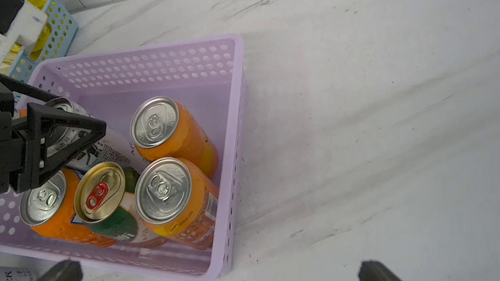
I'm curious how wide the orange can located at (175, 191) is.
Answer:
2.9in
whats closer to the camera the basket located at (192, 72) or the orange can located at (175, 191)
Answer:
the orange can
